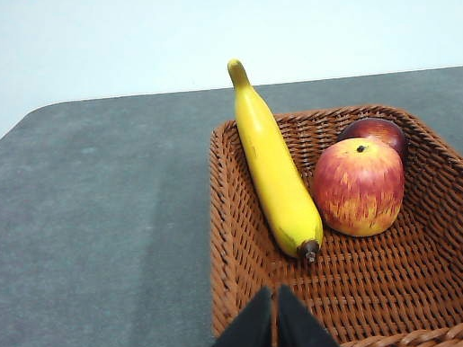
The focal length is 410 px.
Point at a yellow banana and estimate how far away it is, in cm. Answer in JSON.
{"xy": [290, 212], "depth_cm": 28.6}
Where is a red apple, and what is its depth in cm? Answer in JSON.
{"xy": [359, 174], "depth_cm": 29.1}
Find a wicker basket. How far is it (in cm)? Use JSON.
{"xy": [449, 291], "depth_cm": 27.4}
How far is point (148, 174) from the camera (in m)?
0.446
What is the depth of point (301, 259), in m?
0.277
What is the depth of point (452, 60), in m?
0.735
